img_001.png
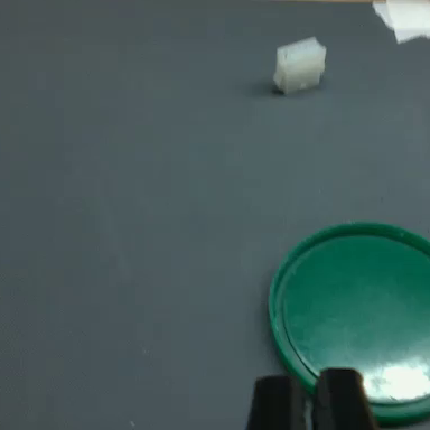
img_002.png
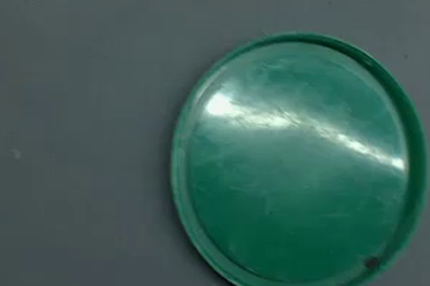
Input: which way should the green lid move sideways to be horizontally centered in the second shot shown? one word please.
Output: left
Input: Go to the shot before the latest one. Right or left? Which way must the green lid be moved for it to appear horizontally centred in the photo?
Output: left
